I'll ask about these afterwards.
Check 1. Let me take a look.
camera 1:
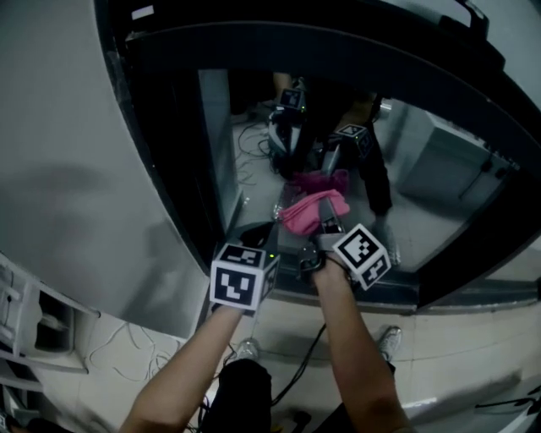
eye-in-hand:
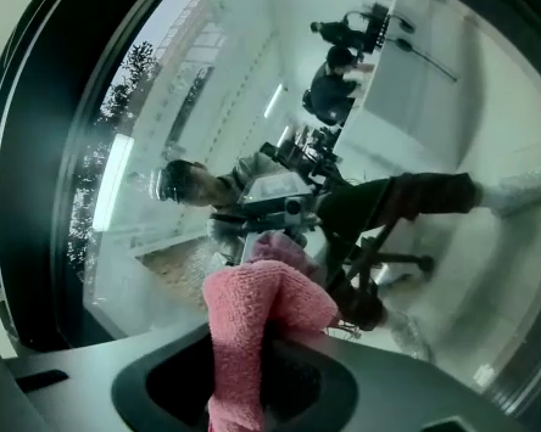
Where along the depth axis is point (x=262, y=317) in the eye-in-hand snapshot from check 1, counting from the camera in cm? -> 7.9
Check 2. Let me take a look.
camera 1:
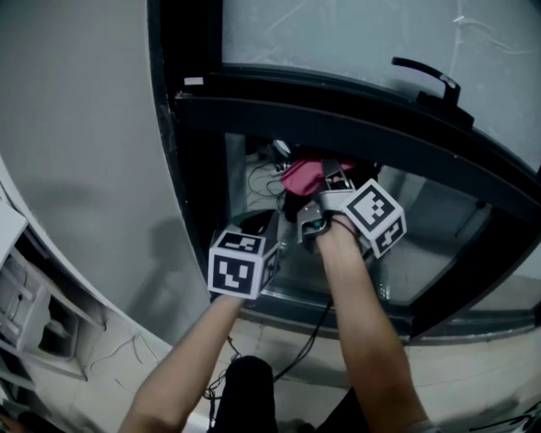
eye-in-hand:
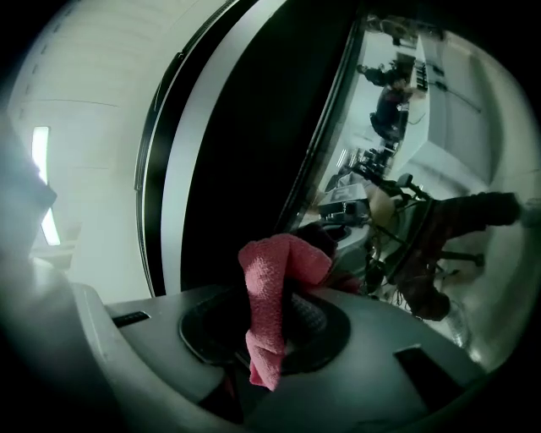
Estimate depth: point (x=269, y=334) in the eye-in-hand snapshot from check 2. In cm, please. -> 6.4
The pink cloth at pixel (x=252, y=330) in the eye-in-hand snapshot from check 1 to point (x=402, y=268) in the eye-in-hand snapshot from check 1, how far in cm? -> 101.8
